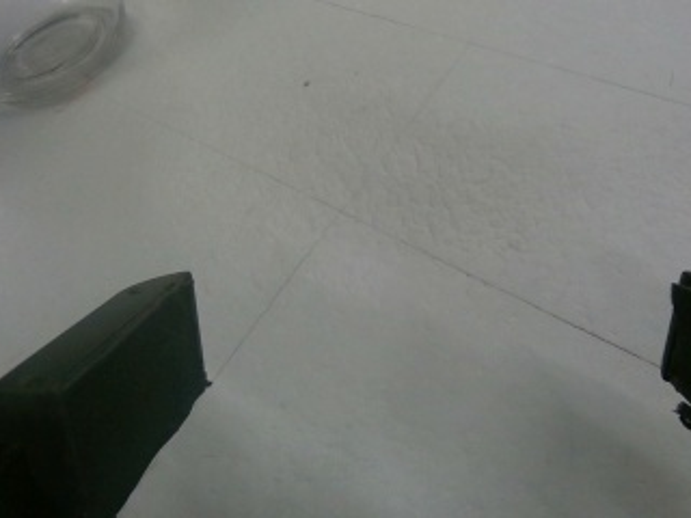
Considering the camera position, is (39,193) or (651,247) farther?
(39,193)

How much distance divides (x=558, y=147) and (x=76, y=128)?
20.2 centimetres

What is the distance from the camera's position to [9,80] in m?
0.24

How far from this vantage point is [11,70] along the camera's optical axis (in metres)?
0.25

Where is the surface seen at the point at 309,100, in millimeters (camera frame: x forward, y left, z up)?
(196, 14, 66)

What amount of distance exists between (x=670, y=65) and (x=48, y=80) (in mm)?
276

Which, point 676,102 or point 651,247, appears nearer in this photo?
point 651,247

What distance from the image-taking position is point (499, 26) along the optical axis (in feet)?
0.64

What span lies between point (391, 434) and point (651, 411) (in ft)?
0.23

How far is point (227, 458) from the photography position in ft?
0.45

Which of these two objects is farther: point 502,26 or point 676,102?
point 502,26

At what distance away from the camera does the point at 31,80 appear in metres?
0.24

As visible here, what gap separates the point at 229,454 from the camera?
0.14 m

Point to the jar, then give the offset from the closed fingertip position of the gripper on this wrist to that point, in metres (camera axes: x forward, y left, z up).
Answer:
(29, 42), offset (0.145, 0.181, 0.118)

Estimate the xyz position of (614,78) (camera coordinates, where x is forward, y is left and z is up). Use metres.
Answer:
(0.172, -0.104, 0.070)

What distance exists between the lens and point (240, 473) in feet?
0.44

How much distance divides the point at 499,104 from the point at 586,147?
0.04 meters

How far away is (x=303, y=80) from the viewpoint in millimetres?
203
